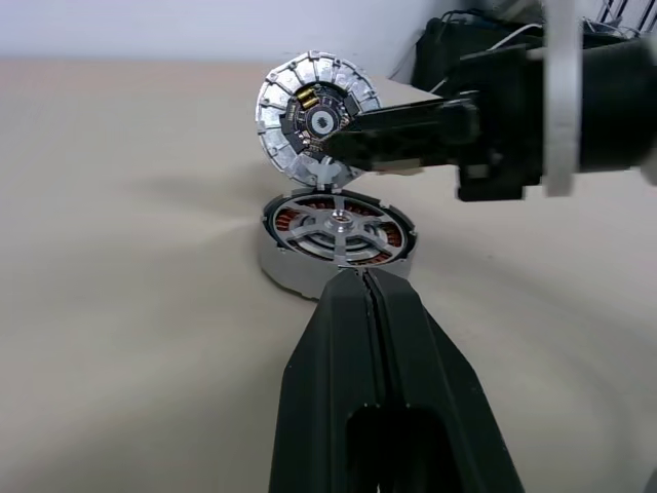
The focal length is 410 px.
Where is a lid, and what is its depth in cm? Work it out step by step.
Pixel: (311, 95)
Edge pixels: (297, 181), (331, 54)
Apparent size = sqrt((331 - 297)^2 + (181 - 54)^2) = 131 px
Actual size ≈ 8.4 cm
Depth = focal length * actual size / apparent size = 410 * 8.4 / 131 = 26.3 cm
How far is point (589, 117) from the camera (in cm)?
14.4
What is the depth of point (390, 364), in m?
0.063
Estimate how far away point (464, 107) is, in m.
0.156
